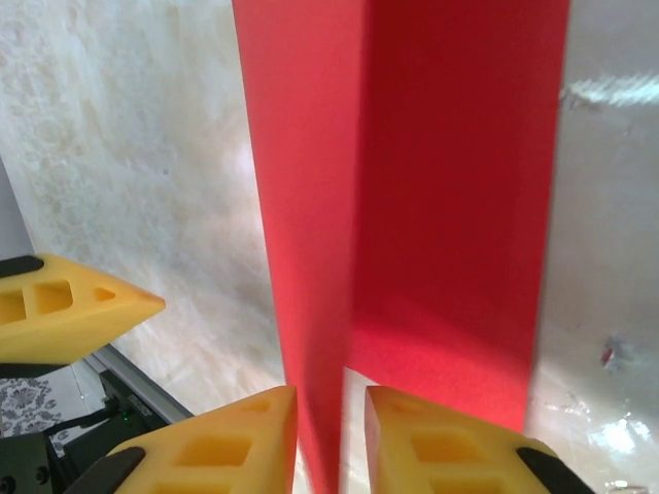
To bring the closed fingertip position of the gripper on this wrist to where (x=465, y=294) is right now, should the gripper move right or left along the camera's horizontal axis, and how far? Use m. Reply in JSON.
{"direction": "right", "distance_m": 0.034}

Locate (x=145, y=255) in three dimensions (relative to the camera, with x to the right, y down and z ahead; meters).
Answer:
(-0.116, 0.003, 0.254)

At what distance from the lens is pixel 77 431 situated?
0.332 m

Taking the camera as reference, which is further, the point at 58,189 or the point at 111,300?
the point at 58,189

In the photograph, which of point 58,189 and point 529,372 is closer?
point 529,372

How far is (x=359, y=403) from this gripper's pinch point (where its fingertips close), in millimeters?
61

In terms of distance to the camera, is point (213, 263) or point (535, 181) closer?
point (535, 181)

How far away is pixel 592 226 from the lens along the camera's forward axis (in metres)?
0.081

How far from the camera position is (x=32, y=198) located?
1.420 ft

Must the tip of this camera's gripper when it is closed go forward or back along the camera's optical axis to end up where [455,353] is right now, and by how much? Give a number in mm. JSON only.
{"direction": "forward", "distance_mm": 18}

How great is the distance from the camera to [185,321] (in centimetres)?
24.2

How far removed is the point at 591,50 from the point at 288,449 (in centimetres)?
9.5

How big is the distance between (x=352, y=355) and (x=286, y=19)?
10.8 centimetres

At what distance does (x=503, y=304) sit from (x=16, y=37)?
0.380 meters

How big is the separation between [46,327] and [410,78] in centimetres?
12.2

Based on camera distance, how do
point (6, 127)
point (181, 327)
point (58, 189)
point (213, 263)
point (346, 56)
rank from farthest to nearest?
point (6, 127)
point (58, 189)
point (181, 327)
point (213, 263)
point (346, 56)

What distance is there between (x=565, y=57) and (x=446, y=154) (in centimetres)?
3.0

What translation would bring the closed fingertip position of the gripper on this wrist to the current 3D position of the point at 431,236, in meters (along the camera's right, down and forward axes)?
(0.026, -0.039, 0.011)

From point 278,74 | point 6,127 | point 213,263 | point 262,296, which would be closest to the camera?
point 278,74

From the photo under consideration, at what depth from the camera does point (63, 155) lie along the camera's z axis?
310 mm

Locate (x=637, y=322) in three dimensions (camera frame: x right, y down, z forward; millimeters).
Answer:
(62, 14, 81)

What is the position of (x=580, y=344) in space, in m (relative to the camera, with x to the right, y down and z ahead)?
(0.056, 0.021, 0.090)

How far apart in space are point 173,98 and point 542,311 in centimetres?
16.4

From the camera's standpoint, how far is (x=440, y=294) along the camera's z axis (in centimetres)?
10.8

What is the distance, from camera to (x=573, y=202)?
3.23 inches

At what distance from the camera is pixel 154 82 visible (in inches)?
7.16

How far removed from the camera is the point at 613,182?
7.7cm
